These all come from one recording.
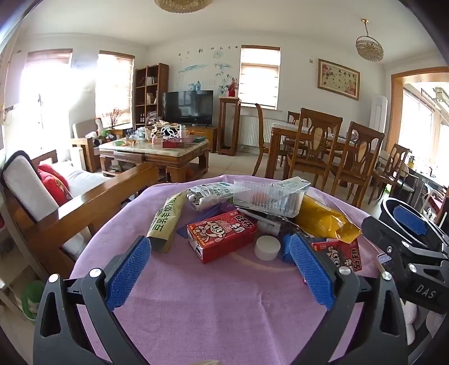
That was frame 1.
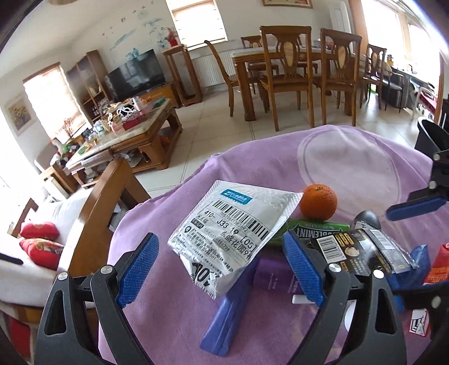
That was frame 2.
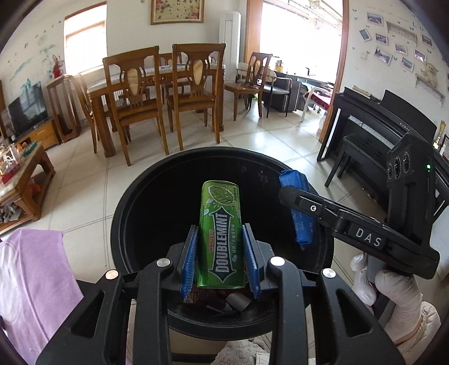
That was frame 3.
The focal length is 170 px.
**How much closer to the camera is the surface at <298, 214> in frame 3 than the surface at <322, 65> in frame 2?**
864 mm

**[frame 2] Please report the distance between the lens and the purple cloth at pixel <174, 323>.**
114 mm

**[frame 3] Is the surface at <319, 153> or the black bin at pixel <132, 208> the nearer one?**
the black bin at pixel <132, 208>

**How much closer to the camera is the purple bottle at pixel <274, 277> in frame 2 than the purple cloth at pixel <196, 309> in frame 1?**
39 mm

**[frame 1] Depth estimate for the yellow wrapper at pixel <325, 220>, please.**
227 mm

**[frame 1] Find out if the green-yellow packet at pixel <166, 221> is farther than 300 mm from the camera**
no

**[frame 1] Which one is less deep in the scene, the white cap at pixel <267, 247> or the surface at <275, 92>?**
the white cap at pixel <267, 247>

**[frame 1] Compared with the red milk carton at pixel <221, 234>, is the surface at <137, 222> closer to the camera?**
no

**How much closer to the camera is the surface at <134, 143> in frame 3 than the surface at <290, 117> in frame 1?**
1263 mm

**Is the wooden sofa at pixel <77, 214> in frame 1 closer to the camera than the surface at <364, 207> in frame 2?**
no

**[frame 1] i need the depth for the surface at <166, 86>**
3435 mm

